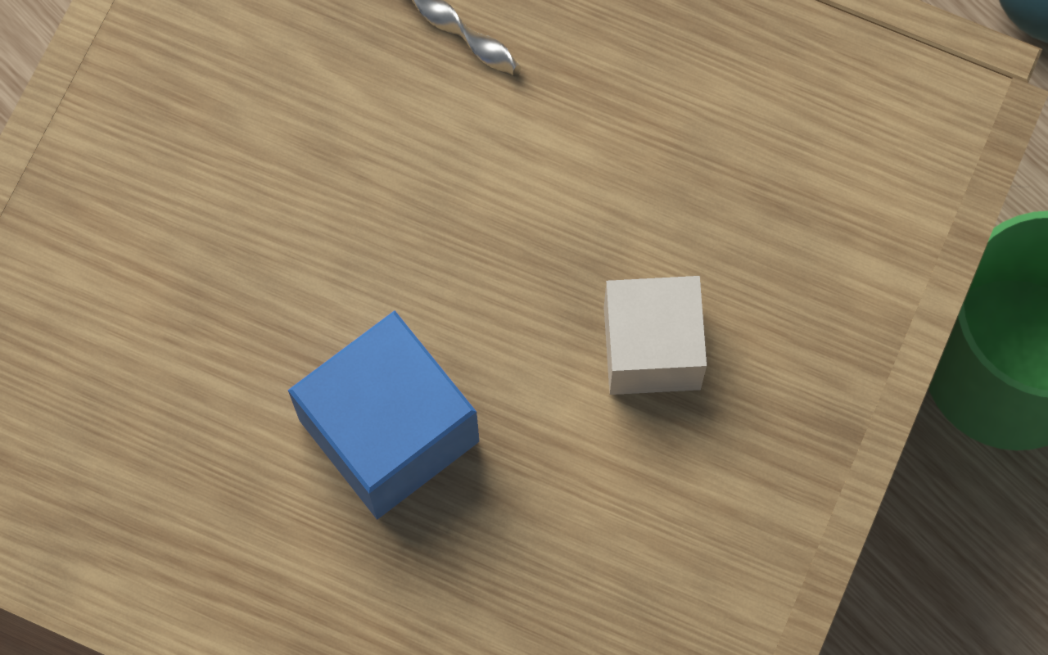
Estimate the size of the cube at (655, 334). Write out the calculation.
True span ~ 3.1 cm
Endpoints: (606, 337), (703, 332)
Span in pixels = sqrt((703 - 606)**2 + (337 - 332)**2) = 97 px
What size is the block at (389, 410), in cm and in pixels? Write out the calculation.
True span ~ 4.7 cm
Endpoints: (328, 457), (443, 370)
Span in pixels = sqrt((443 - 328)**2 + (457 - 370)**2) = 144 px
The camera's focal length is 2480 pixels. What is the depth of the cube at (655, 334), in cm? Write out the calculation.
Distance = focal length * true span / span in pixels = 2480 * 3.1 / 97 = 79.3 cm
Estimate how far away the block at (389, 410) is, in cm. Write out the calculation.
Distance = focal length * true span / span in pixels = 2480 * 4.7 / 144 = 80.9 cm
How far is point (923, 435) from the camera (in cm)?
111.0
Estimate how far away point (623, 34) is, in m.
0.86
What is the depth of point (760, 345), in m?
0.83
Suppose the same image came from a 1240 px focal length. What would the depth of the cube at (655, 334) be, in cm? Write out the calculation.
Distance = focal length * true span / span in pixels = 1240 * 3.1 / 97 = 39.6 cm
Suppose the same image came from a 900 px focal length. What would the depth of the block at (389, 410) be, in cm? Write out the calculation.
Distance = focal length * true span / span in pixels = 900 * 4.7 / 144 = 29.4 cm
